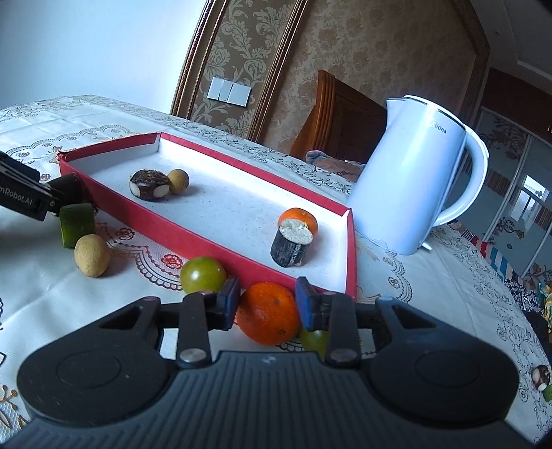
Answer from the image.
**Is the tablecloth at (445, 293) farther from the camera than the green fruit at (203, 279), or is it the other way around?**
tablecloth

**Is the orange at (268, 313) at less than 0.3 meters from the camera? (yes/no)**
yes

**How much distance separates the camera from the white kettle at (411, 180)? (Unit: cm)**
32.6

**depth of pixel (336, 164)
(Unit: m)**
1.093

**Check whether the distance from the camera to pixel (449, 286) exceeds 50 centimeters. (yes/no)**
no

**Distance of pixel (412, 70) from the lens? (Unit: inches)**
54.9

